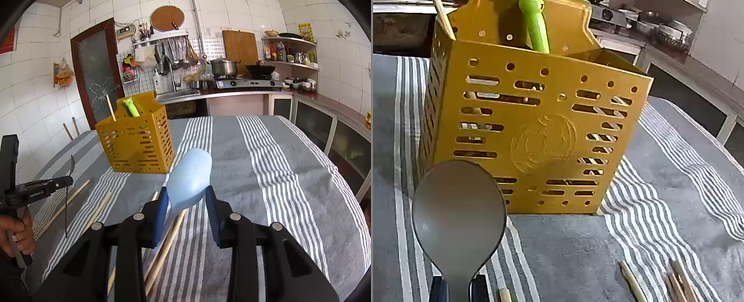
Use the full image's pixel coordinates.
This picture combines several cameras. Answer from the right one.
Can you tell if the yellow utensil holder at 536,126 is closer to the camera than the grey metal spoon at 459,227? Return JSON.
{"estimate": false}

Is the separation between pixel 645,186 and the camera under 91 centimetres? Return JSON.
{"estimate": true}

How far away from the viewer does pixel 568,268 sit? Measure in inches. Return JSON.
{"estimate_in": 9.4}

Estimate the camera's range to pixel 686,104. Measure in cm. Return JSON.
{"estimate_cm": 148.7}

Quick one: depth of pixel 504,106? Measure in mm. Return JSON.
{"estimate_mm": 214}

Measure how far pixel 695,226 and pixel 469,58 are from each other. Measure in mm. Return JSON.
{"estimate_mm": 288}

